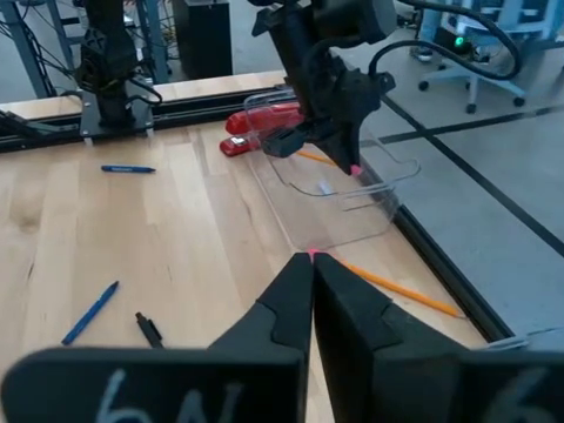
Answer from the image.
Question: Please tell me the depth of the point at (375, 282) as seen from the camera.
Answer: 476 millimetres

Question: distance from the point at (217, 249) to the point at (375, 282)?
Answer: 206 millimetres

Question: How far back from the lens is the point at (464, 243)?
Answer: 1698 millimetres

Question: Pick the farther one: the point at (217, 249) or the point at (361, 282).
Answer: the point at (217, 249)

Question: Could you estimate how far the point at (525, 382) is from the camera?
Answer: 35 millimetres

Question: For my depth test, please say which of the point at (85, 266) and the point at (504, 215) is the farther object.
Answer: the point at (504, 215)

